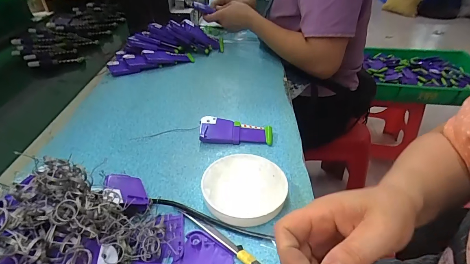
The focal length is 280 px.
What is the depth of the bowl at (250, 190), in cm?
36.6
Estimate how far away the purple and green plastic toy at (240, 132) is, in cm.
47.6
